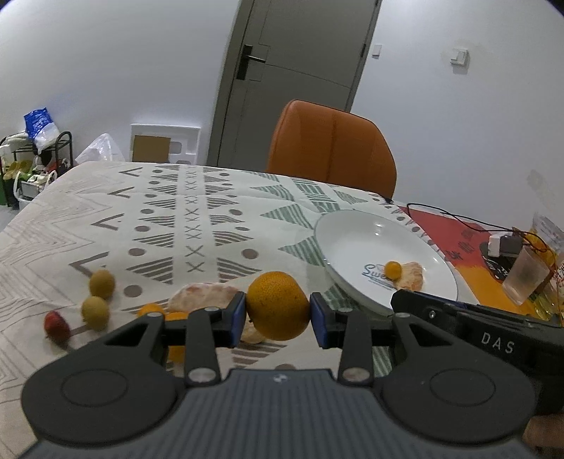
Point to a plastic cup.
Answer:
[525,279]

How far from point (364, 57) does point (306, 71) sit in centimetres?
44.2

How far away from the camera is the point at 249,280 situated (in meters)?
0.267

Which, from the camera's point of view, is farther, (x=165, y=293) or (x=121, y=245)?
(x=121, y=245)

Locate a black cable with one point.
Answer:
(458, 219)

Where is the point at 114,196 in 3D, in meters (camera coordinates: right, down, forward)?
(-0.244, -0.058, 0.328)

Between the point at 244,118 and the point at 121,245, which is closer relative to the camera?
the point at 121,245

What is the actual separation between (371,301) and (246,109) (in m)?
1.562

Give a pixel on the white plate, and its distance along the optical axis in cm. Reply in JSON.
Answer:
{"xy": [345, 240], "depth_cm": 35.1}

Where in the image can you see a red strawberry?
(55,327)

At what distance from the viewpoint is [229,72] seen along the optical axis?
1.343 metres

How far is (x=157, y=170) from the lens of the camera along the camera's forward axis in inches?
16.90

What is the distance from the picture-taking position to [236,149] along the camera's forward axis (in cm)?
164.1

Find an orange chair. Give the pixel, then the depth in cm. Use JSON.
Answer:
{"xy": [333, 148], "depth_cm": 81.2}

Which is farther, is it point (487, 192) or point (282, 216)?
point (487, 192)

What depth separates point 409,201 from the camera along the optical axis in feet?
3.792

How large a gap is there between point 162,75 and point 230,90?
446 mm

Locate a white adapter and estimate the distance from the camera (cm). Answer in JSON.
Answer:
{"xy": [502, 245], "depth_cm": 48.7}

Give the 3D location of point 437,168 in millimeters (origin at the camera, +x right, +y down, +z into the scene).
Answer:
(696, -294, 976)

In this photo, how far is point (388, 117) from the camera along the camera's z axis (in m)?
1.279

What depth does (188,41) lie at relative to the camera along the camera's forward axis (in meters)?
1.164

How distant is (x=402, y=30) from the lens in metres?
1.052

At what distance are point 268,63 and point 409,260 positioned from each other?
150.8cm
